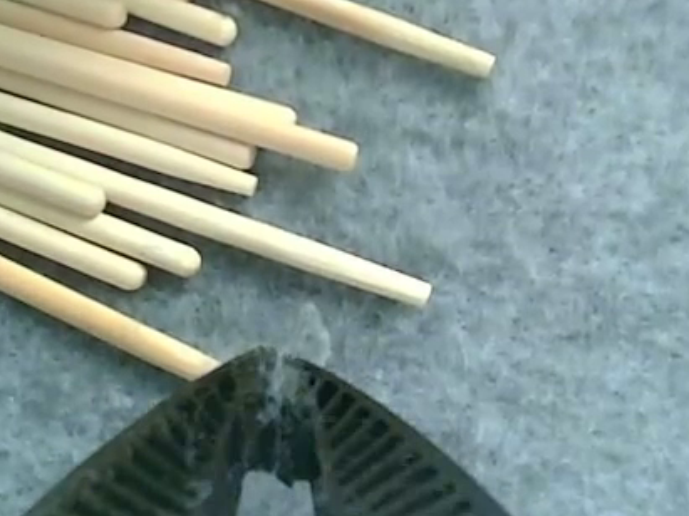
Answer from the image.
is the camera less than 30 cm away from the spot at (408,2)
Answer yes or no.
Yes
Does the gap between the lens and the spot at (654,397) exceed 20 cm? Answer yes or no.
No
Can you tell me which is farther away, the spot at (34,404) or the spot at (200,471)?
The spot at (34,404) lies farther out.
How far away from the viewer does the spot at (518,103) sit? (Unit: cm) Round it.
I'd estimate 14 cm.
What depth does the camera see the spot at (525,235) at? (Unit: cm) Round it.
It's about 14 cm away.
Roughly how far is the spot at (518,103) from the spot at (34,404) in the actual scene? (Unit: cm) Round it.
My estimate is 11 cm.
